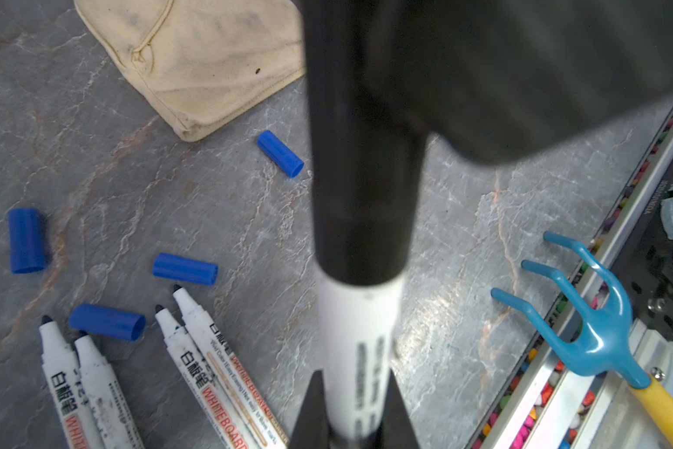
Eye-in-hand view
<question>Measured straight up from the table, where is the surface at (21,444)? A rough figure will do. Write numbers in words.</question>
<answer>zero millimetres</answer>
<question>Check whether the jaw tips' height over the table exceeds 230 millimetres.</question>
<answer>no</answer>
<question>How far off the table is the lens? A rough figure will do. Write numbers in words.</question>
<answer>two hundred six millimetres</answer>
